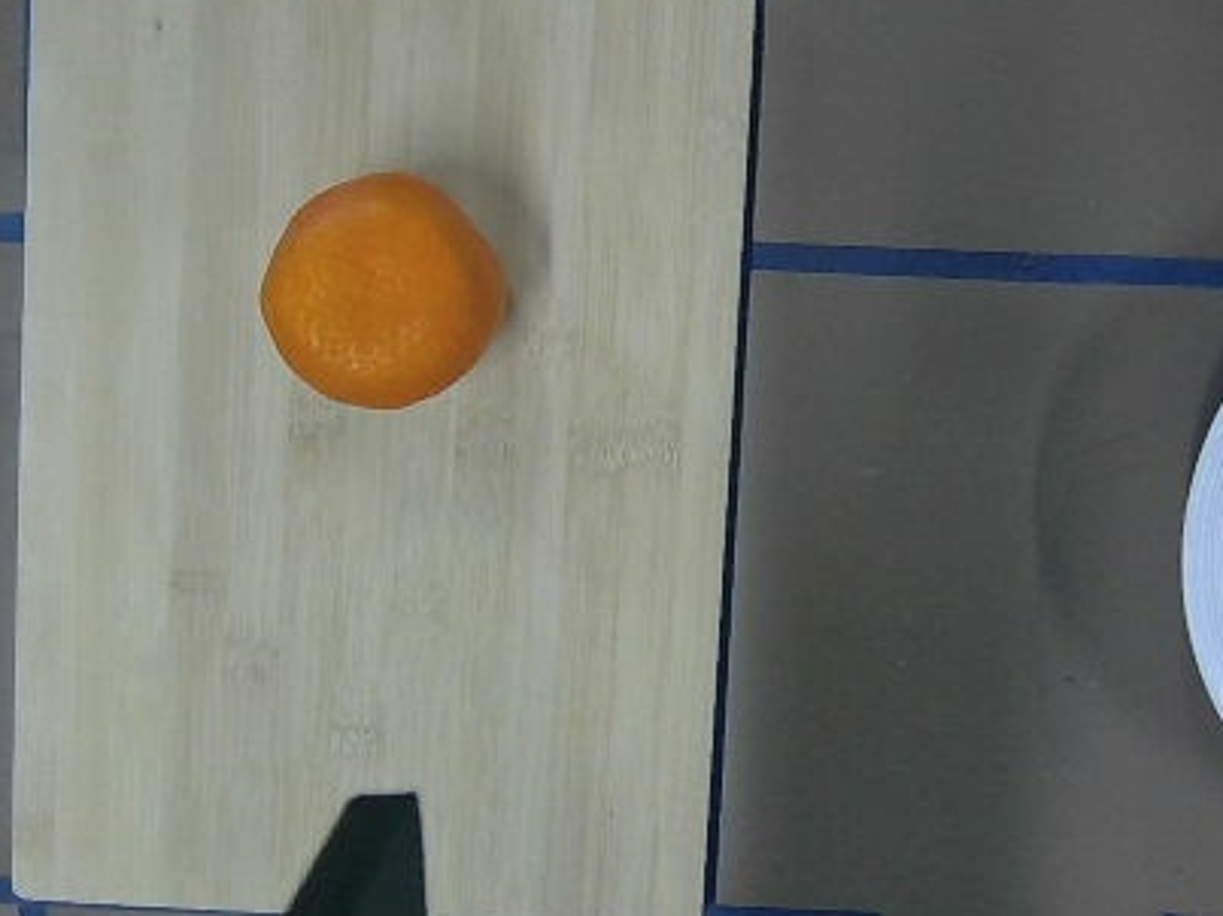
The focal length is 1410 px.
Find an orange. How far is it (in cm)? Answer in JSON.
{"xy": [380, 292], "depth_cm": 41.4}
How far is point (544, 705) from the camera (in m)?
0.492
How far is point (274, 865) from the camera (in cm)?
49.5
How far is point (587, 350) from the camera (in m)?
0.483
